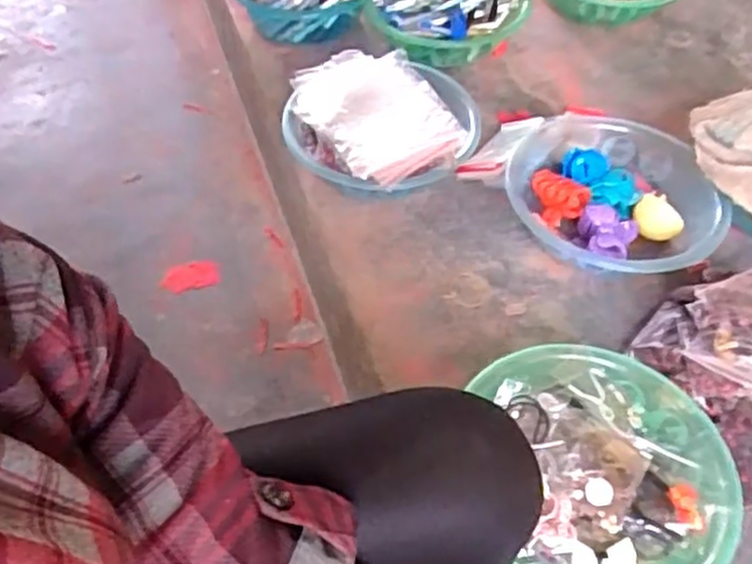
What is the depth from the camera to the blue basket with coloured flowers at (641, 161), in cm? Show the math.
Opposite edges: (503, 175), (731, 217)
True size across the line of sight ~ 27.1 cm
Size in the image = sqrt((731 - 503)**2 + (217 - 175)**2) = 232 px
Focal length ~ 730 px
Depth = focal length * true size / size in the image = 730 * 27.1 / 232 = 85.3 cm
